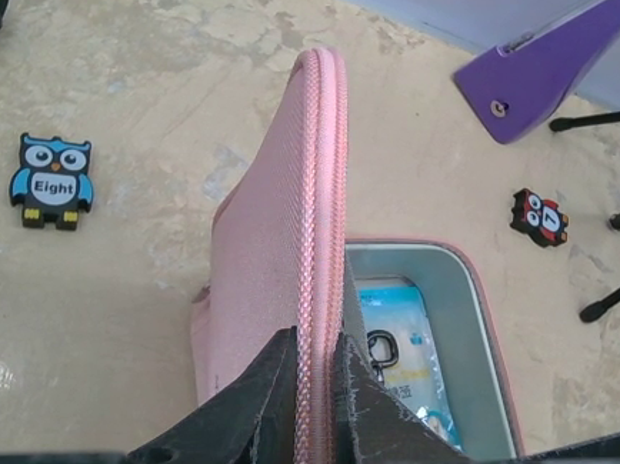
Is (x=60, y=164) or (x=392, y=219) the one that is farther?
(x=392, y=219)

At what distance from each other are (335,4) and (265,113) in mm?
188

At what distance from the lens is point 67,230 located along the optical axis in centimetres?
42.8

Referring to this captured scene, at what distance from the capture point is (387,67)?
0.633 meters

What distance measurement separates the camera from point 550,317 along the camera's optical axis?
0.590 m

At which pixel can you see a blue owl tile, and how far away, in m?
(53, 179), 0.421 m

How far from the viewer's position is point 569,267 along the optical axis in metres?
0.631

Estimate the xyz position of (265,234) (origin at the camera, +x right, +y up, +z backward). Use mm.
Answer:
(-14, -1, -175)

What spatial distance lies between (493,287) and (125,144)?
1.256 ft

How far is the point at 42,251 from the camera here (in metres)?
0.416

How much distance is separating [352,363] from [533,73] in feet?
1.889

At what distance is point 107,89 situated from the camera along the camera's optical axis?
48.6 centimetres

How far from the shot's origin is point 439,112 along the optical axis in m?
0.640

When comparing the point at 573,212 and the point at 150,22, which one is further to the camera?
the point at 573,212

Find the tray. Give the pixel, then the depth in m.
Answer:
[482, 330], 0.469 m

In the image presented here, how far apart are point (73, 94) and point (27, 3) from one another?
9.2cm

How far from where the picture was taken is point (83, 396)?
390 mm

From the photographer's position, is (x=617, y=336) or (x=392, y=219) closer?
(x=392, y=219)

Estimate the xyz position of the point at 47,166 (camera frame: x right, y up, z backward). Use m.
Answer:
(-0.192, 0.048, -0.423)
